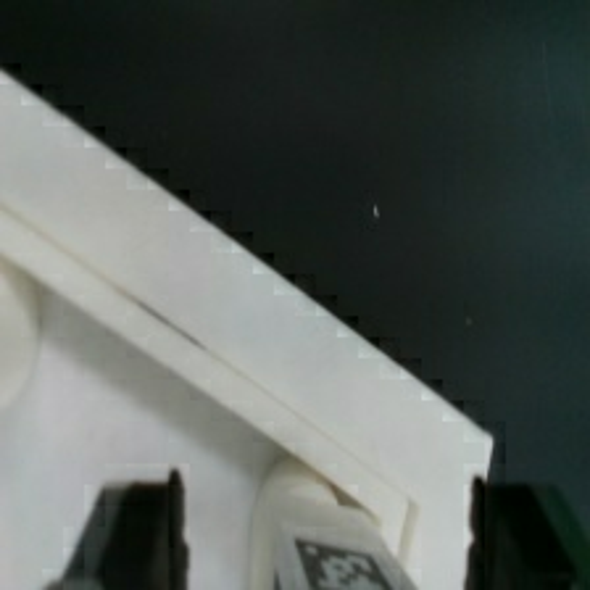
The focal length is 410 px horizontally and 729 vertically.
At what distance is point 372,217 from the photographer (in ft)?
0.52

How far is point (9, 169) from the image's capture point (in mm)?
115

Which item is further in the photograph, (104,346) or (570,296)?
(570,296)

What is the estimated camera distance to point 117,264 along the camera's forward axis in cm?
11.8

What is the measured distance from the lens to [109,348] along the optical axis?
14.3 cm

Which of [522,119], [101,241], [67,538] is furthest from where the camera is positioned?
[522,119]

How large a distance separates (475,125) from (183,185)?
0.11 metres

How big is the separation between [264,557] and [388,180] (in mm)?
88

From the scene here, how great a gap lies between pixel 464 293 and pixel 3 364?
6.34 inches

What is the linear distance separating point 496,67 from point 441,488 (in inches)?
3.77

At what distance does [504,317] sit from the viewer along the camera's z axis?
163mm

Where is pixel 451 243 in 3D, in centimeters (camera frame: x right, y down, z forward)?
(5.9, -1.0, 16.1)

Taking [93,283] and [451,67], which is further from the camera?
[451,67]

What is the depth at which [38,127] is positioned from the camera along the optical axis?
0.12 meters

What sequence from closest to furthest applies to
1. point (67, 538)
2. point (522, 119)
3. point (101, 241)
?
point (101, 241), point (67, 538), point (522, 119)

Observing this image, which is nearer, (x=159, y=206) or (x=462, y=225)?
(x=159, y=206)

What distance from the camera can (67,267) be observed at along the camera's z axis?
117 millimetres

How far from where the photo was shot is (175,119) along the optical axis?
148 millimetres

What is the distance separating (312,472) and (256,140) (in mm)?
69

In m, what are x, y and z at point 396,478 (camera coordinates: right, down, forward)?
(0.030, 0.033, 0.128)

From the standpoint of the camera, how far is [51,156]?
116 mm

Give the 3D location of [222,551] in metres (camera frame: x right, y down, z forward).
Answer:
(-0.027, 0.052, 0.148)

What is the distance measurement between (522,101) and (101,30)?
0.16 meters
